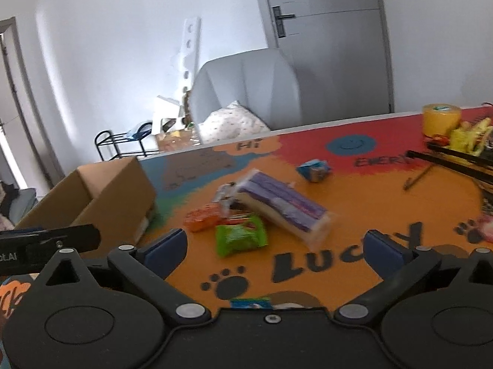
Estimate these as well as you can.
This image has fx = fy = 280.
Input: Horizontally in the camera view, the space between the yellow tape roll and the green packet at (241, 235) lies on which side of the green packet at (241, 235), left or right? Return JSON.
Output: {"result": "right"}
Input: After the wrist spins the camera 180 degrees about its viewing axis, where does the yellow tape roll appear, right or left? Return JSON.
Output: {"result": "left"}
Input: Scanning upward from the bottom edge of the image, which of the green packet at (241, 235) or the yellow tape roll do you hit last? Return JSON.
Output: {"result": "the yellow tape roll"}
